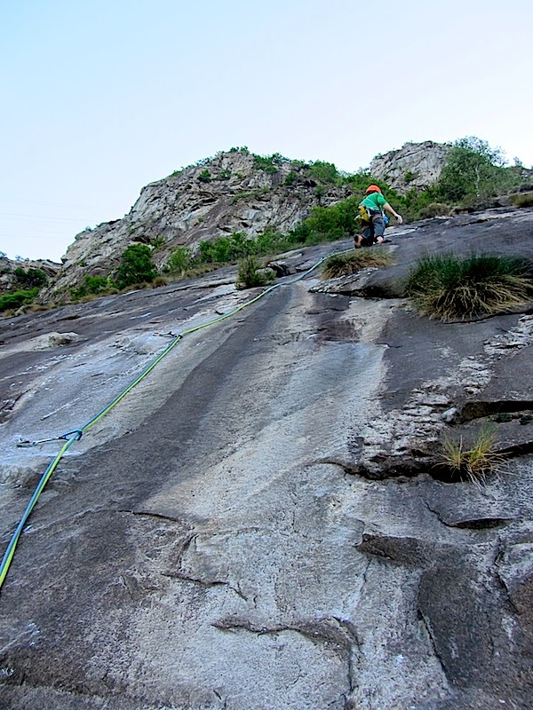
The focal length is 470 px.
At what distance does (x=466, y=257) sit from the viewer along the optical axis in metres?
5.94

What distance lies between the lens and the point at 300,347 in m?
5.25

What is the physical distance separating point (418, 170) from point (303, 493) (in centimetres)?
5865

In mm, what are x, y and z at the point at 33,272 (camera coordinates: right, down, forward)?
(-27082, -9543, 54688)

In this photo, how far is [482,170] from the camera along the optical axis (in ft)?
90.2

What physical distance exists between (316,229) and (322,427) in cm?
1896

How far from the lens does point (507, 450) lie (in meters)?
2.79

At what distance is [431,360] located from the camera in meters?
4.12

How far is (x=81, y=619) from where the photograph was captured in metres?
2.25

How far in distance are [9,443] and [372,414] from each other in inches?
125

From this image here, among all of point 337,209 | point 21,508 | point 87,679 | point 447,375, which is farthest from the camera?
point 337,209

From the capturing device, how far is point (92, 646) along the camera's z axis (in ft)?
6.91

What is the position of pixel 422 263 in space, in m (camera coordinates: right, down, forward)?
(2.00, -1.18, 6.03)

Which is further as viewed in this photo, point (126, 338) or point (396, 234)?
point (396, 234)

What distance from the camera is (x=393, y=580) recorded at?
7.19 ft

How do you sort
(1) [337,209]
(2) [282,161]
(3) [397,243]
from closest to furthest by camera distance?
(3) [397,243], (1) [337,209], (2) [282,161]

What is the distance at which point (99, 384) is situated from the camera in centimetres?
524

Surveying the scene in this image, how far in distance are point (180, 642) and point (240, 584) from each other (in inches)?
14.8

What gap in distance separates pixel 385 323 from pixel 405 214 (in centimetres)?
1351

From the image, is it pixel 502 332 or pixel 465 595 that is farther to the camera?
pixel 502 332

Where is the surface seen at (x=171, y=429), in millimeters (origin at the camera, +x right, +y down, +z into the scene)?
(-793, 623, 3908)

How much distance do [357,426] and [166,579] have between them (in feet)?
5.47

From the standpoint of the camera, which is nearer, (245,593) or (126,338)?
(245,593)
